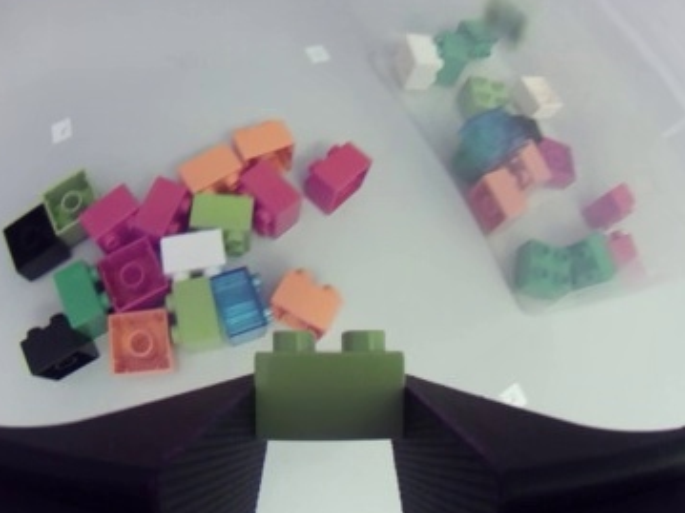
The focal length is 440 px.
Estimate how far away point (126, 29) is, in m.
0.287
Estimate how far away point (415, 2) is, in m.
0.223
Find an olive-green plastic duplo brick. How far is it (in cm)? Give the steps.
Position in the image: (331, 370)
Edges: (254, 384), (403, 384)
Size in the image = 403 - 254 = 149 px
Physical size: about 3.3 cm
Depth = focal length * physical size / size in the image = 440 * 3.3 / 149 = 9.7 cm
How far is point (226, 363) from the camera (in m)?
0.222
